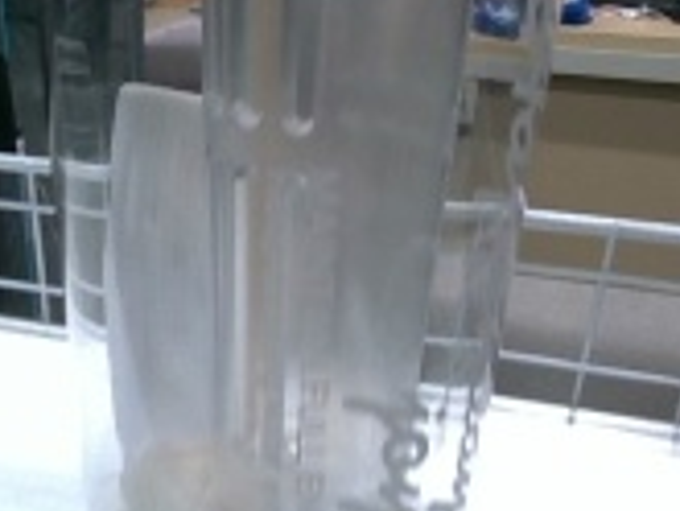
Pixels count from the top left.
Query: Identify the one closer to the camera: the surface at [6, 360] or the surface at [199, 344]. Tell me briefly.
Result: The surface at [199, 344] is closer.
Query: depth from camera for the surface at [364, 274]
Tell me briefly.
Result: It's roughly 11.8 cm from the lens.
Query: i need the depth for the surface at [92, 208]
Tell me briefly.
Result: Somewhere near 11.8 cm.
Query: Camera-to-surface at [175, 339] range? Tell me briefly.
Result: I'd say 12.0 cm.
